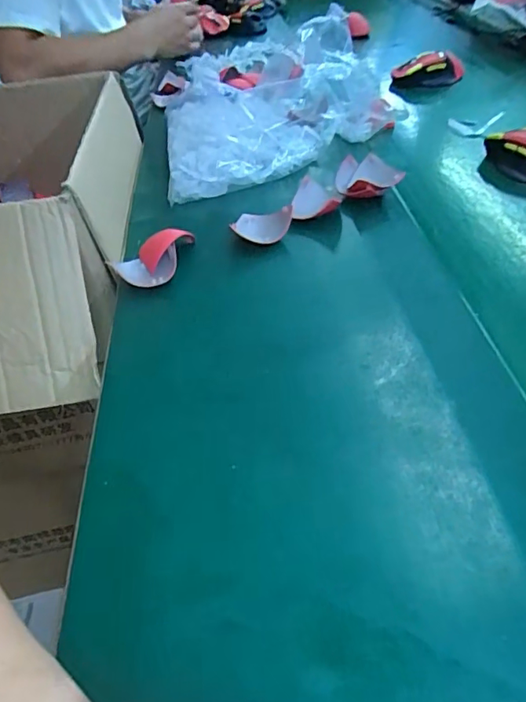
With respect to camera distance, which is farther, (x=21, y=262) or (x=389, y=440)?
(x=21, y=262)

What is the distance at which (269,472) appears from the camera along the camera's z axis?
320mm

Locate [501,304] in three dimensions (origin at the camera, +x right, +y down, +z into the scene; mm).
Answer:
(198, -39, 412)

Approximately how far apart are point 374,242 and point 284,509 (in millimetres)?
289

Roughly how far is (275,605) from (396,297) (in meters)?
0.259

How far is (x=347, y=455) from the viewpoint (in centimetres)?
32.0

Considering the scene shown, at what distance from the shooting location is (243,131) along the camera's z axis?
58.4cm

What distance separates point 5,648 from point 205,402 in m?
0.194

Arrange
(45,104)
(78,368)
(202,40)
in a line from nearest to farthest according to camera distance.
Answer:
(78,368), (45,104), (202,40)

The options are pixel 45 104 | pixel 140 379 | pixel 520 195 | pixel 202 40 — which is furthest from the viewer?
pixel 202 40

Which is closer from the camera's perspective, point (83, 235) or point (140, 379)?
point (140, 379)

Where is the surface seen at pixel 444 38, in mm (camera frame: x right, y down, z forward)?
(456, -784, 1246)

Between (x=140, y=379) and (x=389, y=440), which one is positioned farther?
(x=140, y=379)

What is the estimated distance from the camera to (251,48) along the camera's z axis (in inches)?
38.22

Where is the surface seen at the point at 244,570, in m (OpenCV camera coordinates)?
(-0.010, 0.121, 0.273)

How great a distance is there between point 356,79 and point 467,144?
0.561 ft

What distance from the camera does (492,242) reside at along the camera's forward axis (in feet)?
1.559

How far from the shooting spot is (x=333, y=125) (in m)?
0.614

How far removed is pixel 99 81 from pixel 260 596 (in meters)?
0.692

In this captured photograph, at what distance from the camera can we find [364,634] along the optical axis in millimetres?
245

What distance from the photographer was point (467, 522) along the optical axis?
280 millimetres

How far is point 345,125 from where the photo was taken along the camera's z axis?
62.2cm

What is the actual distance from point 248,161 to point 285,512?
1.361ft
